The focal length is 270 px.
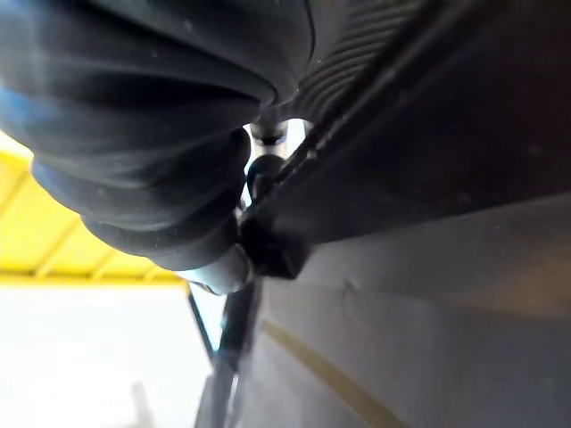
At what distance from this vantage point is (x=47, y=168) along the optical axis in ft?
0.161

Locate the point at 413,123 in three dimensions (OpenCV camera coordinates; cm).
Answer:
(2.6, -2.0, 5.2)

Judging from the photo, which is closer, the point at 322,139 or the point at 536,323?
the point at 536,323

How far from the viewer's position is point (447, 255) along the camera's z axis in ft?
0.173

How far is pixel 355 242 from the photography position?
0.070 m

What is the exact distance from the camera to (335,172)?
0.067 metres

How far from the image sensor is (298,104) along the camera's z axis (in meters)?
0.074

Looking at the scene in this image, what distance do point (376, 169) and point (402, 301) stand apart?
1.19 inches

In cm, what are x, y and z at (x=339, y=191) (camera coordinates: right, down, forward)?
(1.5, -0.9, 7.0)

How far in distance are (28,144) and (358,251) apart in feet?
0.225

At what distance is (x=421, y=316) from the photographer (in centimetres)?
5.6

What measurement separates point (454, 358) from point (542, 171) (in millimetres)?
35

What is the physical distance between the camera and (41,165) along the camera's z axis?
0.049m

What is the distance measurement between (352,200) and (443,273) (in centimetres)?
2.5

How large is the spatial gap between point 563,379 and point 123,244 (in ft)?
0.284

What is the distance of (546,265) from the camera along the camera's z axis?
4.0cm

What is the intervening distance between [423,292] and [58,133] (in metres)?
0.070

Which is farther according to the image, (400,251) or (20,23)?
(400,251)

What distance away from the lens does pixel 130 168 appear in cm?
4.8

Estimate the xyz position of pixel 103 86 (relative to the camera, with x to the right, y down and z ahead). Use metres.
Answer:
(-0.025, -0.019, 0.038)

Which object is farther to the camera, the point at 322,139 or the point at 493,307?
the point at 322,139
